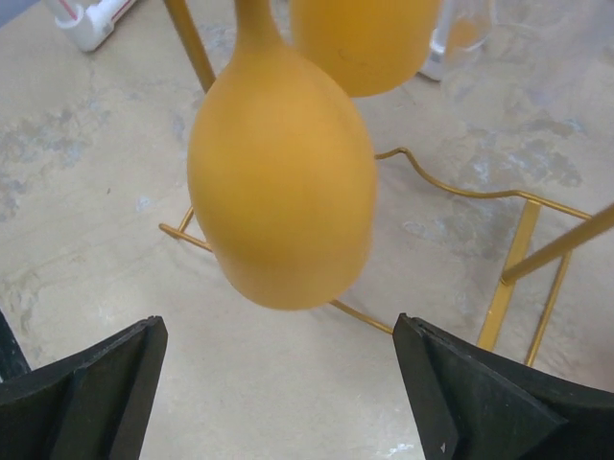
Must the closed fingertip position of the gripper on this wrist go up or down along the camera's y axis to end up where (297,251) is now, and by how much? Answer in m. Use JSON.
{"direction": "up", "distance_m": 0.020}

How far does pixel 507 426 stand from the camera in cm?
7.5

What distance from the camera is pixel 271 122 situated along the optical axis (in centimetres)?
12.3

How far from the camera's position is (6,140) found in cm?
46.5

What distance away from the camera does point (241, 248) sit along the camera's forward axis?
14.9 cm

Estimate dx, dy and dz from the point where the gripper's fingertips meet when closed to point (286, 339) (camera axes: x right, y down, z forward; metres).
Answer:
(-0.010, 0.071, 0.228)

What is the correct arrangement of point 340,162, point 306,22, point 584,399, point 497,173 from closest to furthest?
point 584,399, point 340,162, point 306,22, point 497,173

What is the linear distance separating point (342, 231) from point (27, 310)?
39.5 centimetres

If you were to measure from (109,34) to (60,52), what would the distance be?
6.7cm

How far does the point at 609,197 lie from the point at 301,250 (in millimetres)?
373

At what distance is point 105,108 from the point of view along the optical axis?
1.532 feet

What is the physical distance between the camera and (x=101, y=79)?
1.574ft

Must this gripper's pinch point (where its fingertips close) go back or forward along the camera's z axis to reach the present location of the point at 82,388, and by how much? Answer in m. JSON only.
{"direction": "back", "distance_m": 0.067}

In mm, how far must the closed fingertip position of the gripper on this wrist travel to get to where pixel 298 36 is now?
159

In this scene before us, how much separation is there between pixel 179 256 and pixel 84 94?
239 mm

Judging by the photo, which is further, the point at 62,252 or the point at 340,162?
the point at 62,252

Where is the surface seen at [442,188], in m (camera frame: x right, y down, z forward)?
(0.129, -0.040, 0.404)

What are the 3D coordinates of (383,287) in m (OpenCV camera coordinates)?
(0.069, 0.052, 0.384)

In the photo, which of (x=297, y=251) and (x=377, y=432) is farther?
(x=377, y=432)

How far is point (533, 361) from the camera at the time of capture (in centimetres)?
35.5

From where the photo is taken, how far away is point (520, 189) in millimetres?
402

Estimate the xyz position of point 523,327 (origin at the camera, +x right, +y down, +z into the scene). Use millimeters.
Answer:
(186, 84, 364)

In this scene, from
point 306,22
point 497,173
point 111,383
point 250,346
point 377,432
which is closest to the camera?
point 111,383

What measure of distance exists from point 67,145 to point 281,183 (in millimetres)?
425

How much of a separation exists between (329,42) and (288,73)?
0.356 ft

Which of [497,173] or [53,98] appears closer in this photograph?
[497,173]

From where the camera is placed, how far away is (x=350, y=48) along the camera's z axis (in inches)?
8.49
